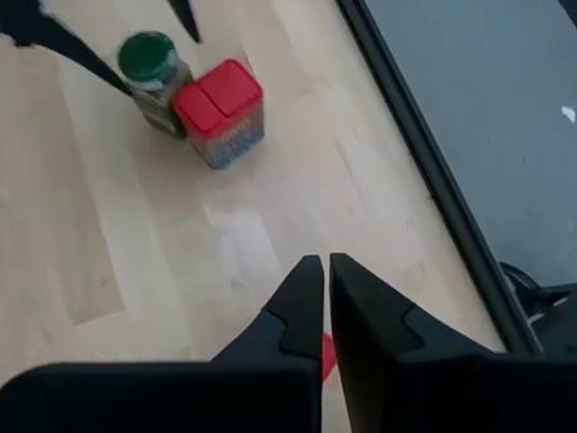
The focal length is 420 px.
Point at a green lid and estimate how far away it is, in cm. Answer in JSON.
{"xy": [149, 58], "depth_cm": 30.9}
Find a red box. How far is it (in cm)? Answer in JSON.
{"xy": [218, 104], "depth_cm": 32.9}
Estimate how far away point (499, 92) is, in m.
1.356
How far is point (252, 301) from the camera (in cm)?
37.0
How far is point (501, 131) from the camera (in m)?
1.321
